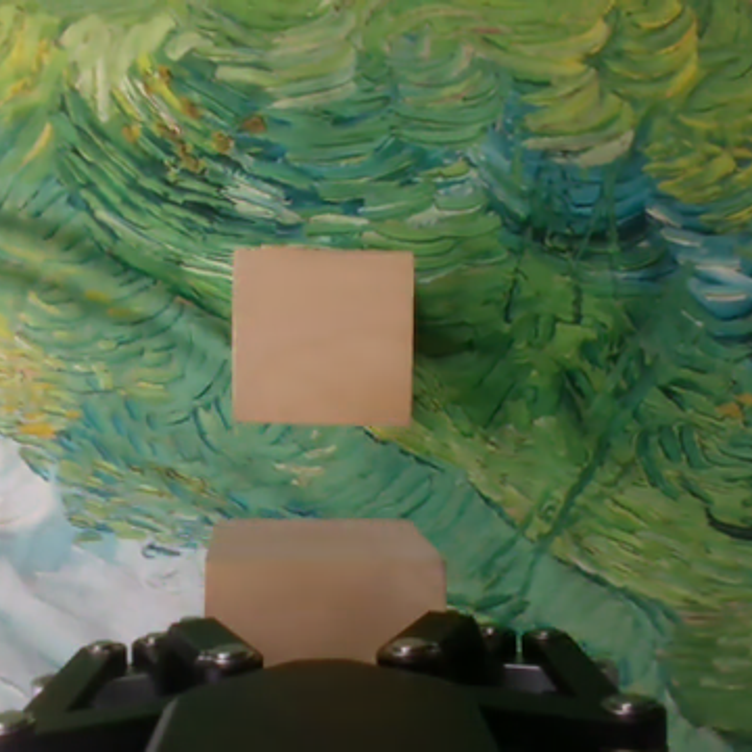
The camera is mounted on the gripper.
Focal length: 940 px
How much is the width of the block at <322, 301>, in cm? That'd be about 6.0 cm.
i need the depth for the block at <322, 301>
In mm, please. 311 mm.
